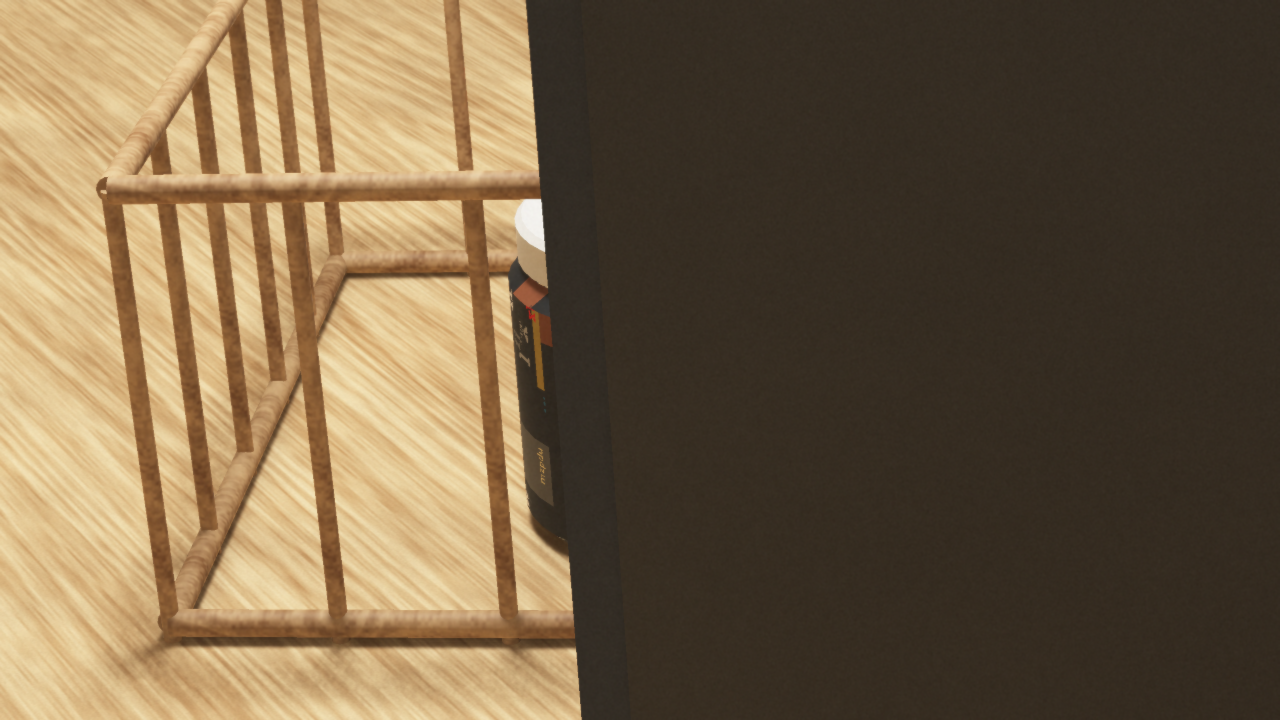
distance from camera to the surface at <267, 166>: 123.8 centimetres
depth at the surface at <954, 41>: 48.7 centimetres
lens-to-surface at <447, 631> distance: 90.3 centimetres
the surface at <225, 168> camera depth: 123.9 centimetres
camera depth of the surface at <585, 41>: 50.2 centimetres
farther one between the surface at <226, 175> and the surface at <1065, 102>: the surface at <226, 175>
